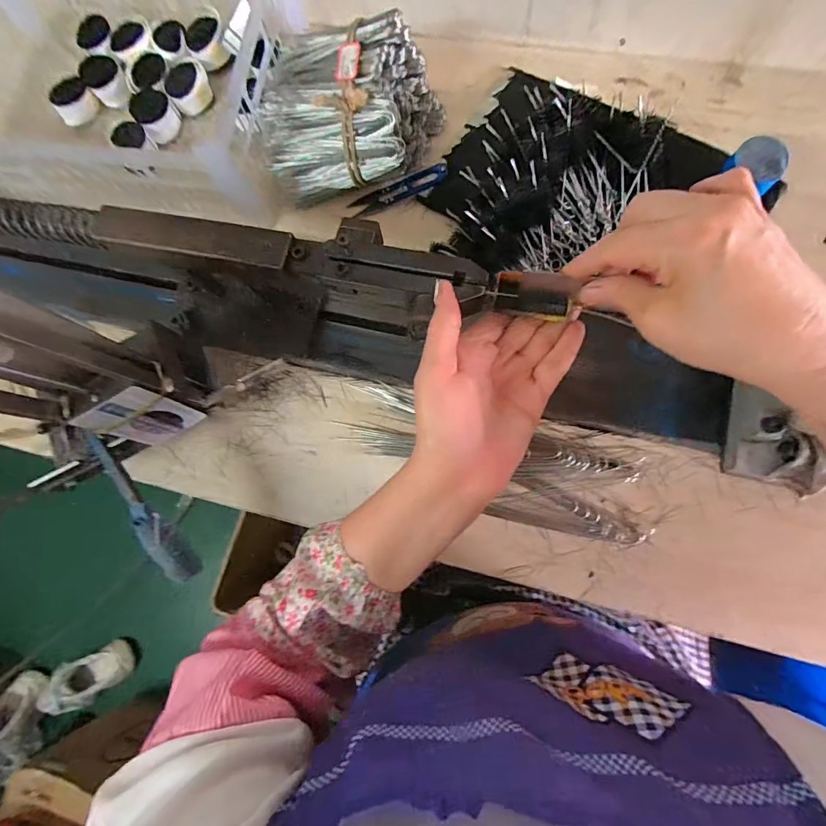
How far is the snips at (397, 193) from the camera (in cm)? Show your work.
Edges: (348, 208), (447, 170)
True size across the line of sight ≈ 12.0 cm
Size in the image = √((447 - 348)² + (208 - 170)²) = 106 px
Focal length ≈ 430 px
Distance from the camera = focal length × true size / size in the image = 430 × 12.0 / 106 = 48.7 cm
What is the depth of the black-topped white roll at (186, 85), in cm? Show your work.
Edges: (174, 64), (205, 111)
True size across the line of sight ≈ 6.8 cm
Size in the image = √((205 - 174)² + (111 - 64)²) = 56 px
Distance from the camera = focal length × true size / size in the image = 430 × 6.8 / 56 = 52.2 cm
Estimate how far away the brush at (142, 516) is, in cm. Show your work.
Edges: (84, 437), (199, 573)
True size across the line of sight ≈ 15.5 cm
Size in the image = √((199 - 84)² + (573 - 437)²) = 178 px
Distance from the camera = focal length × true size / size in the image = 430 × 15.5 / 178 = 37.4 cm
